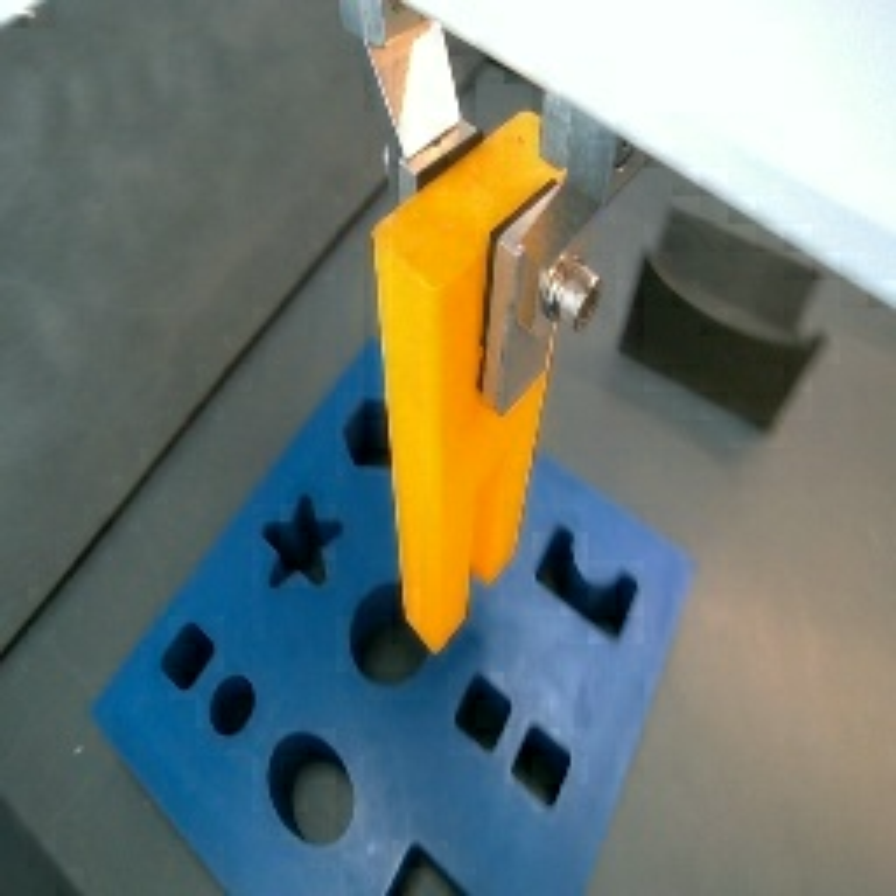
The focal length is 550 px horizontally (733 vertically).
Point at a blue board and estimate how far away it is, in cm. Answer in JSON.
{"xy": [498, 764], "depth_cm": 25.6}
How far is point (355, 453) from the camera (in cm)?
36.3
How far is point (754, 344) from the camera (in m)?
0.360
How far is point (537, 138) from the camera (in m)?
0.137
